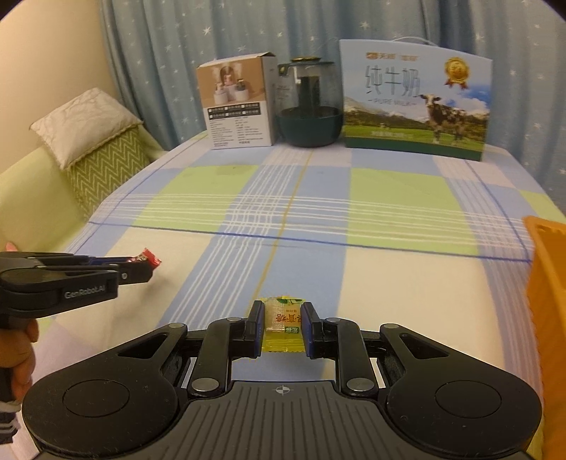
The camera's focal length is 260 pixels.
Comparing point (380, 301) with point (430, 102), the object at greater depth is point (430, 102).
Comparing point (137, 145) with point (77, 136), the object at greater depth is point (137, 145).
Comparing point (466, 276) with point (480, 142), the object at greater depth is point (480, 142).
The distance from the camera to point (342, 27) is 0.532 metres.
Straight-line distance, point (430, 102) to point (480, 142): 0.124 metres.
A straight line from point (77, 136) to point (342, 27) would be 1.039 metres long.
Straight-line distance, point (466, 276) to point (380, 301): 0.095 metres.
